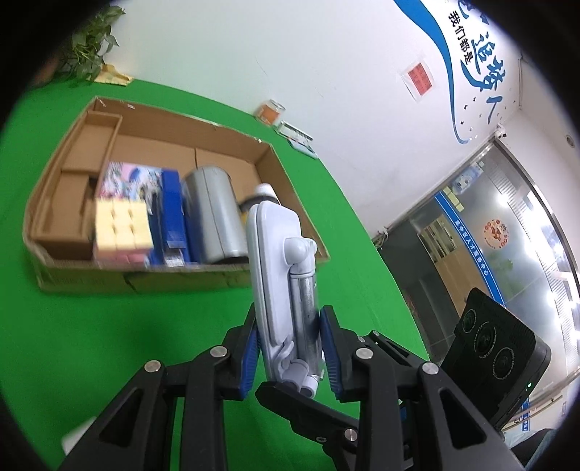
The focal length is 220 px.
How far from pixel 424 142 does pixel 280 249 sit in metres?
1.691

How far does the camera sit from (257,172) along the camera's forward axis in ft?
1.647

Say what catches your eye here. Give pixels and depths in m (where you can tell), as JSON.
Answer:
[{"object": "folded phone stand", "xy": [279, 286], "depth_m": 0.104}, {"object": "green table", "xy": [91, 344]}]

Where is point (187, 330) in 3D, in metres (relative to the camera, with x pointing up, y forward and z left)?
(-0.093, 0.228, 0.120)

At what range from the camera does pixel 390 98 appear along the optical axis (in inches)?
34.44

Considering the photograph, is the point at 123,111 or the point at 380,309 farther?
the point at 380,309

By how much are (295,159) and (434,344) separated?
233.5 centimetres

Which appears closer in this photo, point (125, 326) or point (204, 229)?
point (125, 326)

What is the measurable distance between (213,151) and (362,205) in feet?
4.945

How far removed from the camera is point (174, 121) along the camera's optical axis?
13.28 inches

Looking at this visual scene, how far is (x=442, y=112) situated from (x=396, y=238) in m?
1.549

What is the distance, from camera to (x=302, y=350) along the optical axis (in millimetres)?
106

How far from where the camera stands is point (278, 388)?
0.092 metres

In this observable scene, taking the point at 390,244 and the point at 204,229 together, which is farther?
the point at 390,244

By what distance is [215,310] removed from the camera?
26.6 cm

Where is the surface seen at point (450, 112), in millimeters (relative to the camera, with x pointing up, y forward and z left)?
(955, 1014, -1095)

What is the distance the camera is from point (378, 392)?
53 millimetres

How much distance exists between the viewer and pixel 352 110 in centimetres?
90.6
